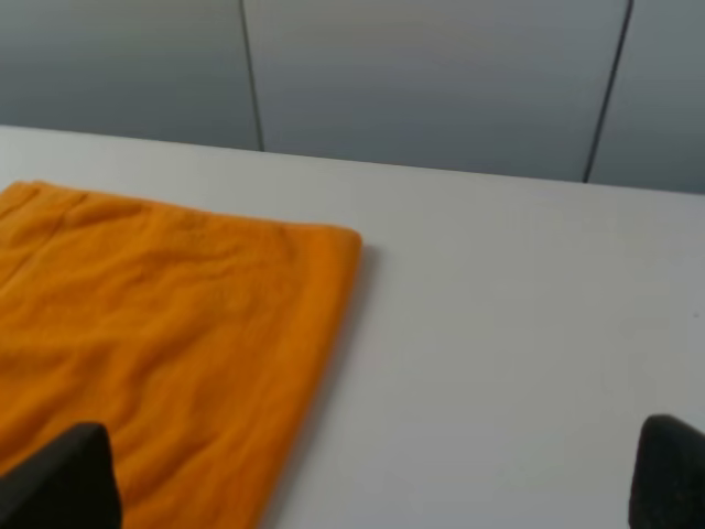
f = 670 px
### Could you work out the distance between point x=361, y=355 and point x=239, y=419?
1: 10 cm 2: 19 cm
1

### dist point x=600, y=78 to point x=617, y=195?
1: 35 cm 2: 22 cm 3: 9 cm 4: 14 cm
4

### what depth is point x=431, y=353 at
1: 48 cm 2: 23 cm
1

### Please report the distance between the lens and point x=361, y=355.
1: 90 cm 2: 48 cm
2

